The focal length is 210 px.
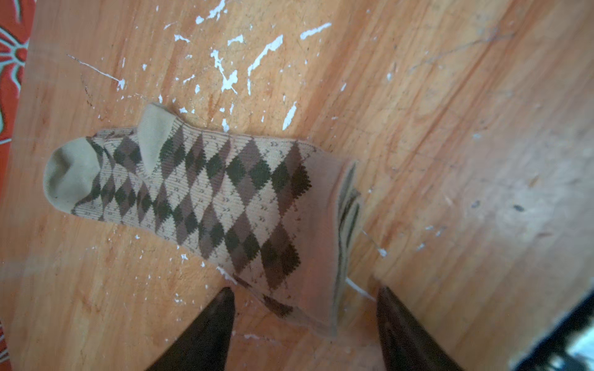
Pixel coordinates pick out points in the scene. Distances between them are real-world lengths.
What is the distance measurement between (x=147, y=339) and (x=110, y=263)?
0.295ft

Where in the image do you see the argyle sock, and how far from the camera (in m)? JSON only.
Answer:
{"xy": [206, 189], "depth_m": 0.142}

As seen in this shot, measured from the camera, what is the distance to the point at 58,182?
0.208 m

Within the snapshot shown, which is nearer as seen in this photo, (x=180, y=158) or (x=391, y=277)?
(x=391, y=277)

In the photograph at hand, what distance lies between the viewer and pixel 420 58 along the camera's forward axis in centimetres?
9.4

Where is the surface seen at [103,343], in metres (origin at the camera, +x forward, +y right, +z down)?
(0.226, -0.215, 0.168)

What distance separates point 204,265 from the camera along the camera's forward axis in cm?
15.5

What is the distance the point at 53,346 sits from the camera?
29.1 centimetres

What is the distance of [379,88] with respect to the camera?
102mm

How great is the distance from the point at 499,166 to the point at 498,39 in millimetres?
47

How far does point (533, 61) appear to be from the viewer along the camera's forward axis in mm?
77

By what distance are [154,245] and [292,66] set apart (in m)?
0.183

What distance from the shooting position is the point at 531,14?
77 millimetres

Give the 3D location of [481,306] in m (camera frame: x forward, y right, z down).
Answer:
(0.082, 0.072, 0.047)

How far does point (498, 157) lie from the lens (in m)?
0.081

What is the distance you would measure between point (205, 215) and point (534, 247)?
0.165m

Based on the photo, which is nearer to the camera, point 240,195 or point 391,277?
point 391,277
